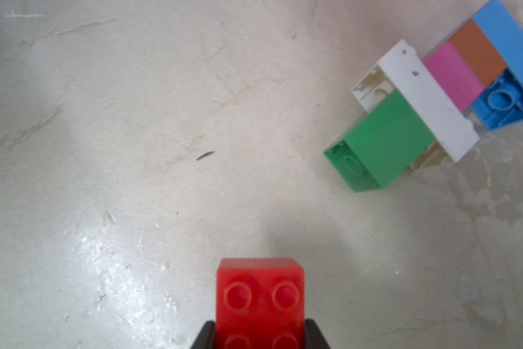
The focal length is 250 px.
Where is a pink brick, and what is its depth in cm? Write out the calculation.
Position in the image: (446, 65)
Endpoints: (435, 51), (473, 100)
Apparent span = sqrt((473 - 435)^2 + (100 - 51)^2) = 62 px
Actual span: about 3.1 cm
Depth = focal length * actual span / apparent span = 250 * 3.1 / 62 = 12.5 cm
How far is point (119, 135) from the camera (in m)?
0.144
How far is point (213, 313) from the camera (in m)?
0.145
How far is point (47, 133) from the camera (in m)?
0.141
